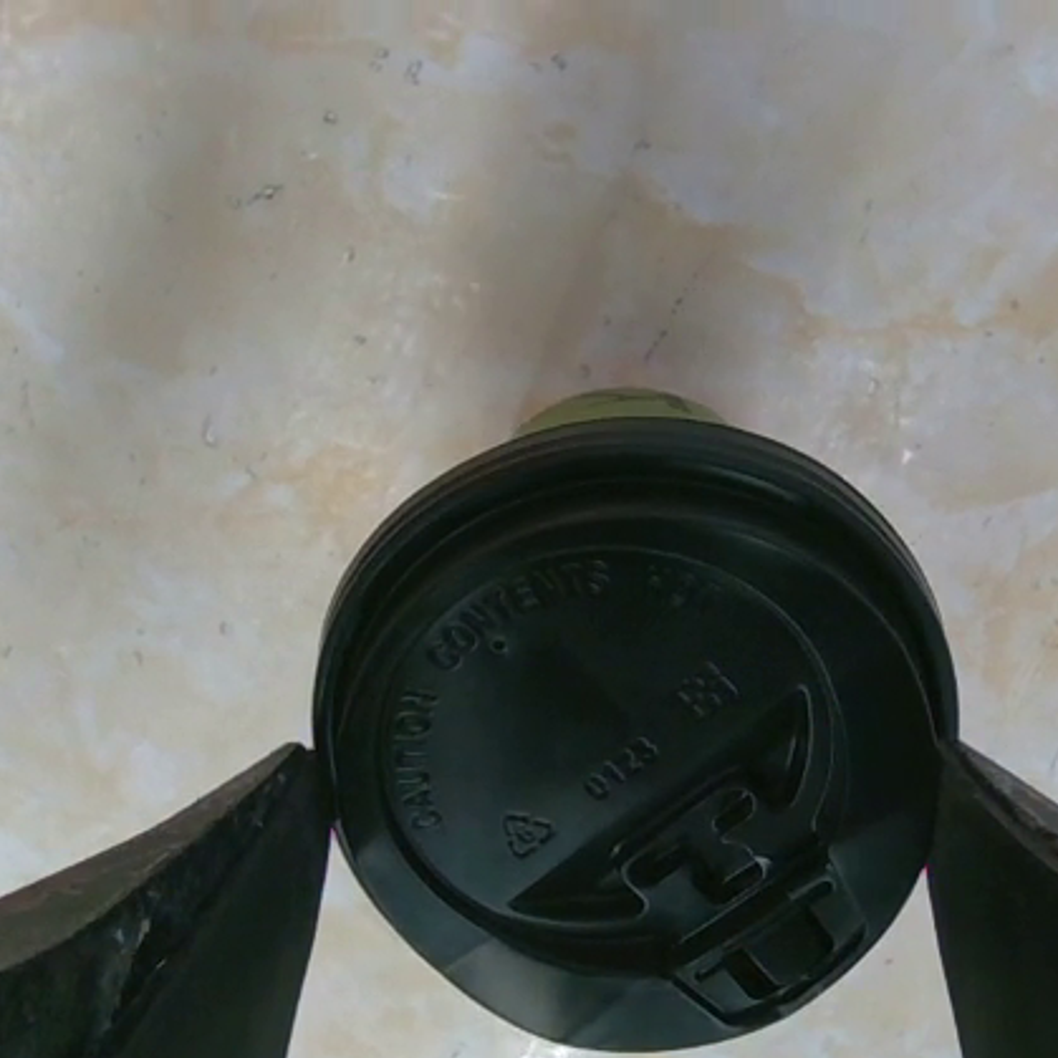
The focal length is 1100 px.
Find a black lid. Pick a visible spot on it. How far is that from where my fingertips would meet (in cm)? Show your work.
Where the fingertips would meet: at (633, 764), depth ≈ 14.9 cm
Black lid: at (635, 705), depth ≈ 13.5 cm
Ahead = object depth − fingertip depth = 13.5 − 14.9 = -1.4 cm
Right of the fingertips ≈ 0.1 cm
Down from the fingertips ≈ -0.9 cm
Straight-line distance = √(ahead² + right² + down²) = √((-1.4)² + 0.1² + (-0.9)²) = 1.7 cm
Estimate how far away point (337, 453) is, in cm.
24.2
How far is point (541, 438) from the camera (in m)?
0.14
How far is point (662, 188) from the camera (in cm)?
22.4
